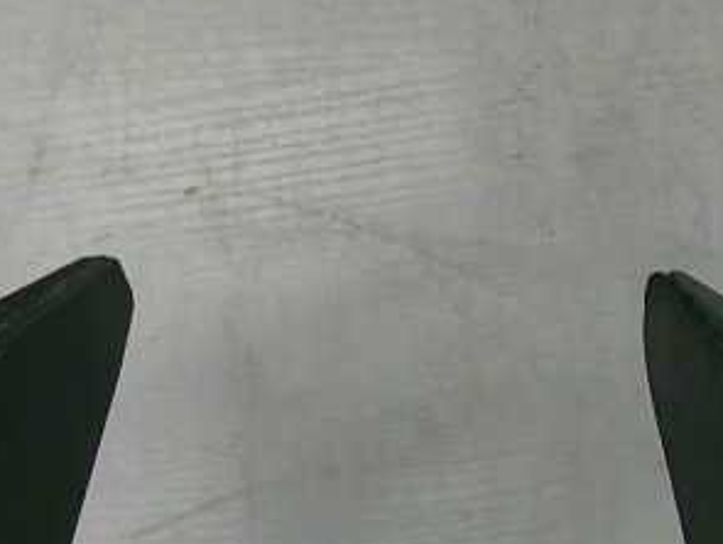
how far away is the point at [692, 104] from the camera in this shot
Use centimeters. 30.5 centimeters
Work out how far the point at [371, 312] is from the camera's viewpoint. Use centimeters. 30.4 centimeters
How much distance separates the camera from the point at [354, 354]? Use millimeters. 305 millimeters
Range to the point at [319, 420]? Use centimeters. 30.5 centimeters
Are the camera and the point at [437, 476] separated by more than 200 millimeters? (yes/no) Yes
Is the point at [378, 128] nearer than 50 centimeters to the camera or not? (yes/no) Yes
